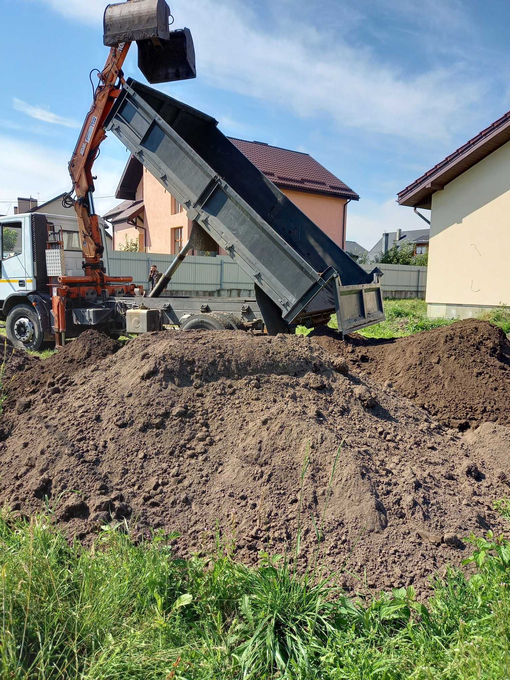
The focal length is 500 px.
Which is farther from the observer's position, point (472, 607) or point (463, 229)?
point (463, 229)

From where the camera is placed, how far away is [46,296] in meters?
10.0

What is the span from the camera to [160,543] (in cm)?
294

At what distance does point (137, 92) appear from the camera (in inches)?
304

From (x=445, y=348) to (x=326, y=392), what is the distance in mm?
2671

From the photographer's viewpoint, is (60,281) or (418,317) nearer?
(60,281)

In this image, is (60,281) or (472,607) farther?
(60,281)

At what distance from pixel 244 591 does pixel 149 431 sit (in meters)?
1.57

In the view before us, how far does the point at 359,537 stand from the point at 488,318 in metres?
10.8

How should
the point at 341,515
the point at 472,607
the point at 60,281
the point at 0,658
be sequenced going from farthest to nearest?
the point at 60,281, the point at 341,515, the point at 472,607, the point at 0,658

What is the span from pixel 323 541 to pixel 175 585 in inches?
35.5

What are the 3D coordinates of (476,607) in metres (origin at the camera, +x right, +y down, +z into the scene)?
(1.09, 1.32, 2.45)

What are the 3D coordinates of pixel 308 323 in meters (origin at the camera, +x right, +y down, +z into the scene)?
(0.81, -0.24, 7.49)

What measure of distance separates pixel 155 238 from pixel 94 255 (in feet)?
52.7

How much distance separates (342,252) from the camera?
8445 millimetres

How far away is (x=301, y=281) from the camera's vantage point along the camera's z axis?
6473mm

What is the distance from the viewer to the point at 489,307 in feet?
42.1

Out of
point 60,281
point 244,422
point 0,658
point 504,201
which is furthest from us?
point 504,201

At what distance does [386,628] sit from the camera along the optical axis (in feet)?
7.85

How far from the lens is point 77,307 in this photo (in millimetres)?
9992

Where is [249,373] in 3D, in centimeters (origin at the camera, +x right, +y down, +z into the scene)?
(-5, 29, 434)

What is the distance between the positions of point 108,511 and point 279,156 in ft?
88.0

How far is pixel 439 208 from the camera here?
13.9 meters
